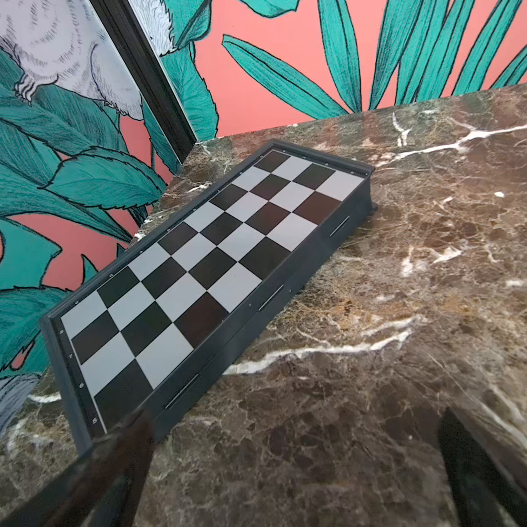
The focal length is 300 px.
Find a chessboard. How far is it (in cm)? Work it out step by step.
Pixel: (157, 310)
Edges: (71, 390), (355, 163)
Apparent size = √((355 − 71)² + (390 − 163)²) = 364 px
Real size ≈ 24.4 cm
Depth = focal length × real size ÷ apparent size = 300 × 24.4 ÷ 364 = 20.1 cm
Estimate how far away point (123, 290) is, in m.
0.22
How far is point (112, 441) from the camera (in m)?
0.08
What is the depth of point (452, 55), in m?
0.36
